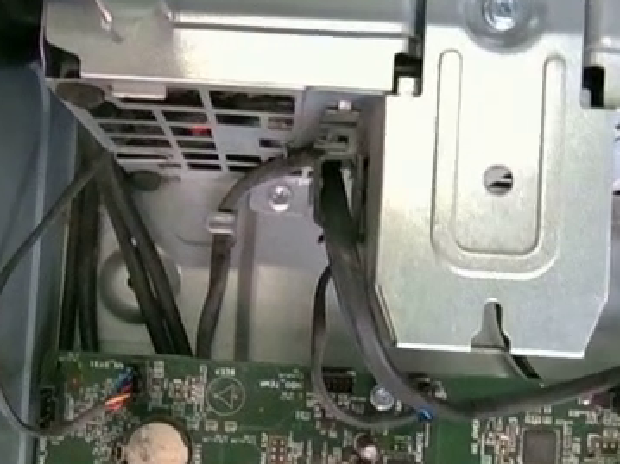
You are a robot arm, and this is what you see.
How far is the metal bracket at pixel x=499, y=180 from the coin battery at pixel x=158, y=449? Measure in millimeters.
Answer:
131 millimeters.
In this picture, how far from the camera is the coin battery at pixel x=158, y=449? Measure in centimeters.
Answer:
20.6 centimeters.
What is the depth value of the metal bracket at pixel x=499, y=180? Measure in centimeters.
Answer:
14.7 centimeters.
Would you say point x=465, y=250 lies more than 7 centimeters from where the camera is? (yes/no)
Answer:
Yes.
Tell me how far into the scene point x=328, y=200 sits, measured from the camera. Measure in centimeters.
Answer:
16.3 centimeters.
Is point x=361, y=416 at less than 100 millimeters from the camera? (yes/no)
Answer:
No.
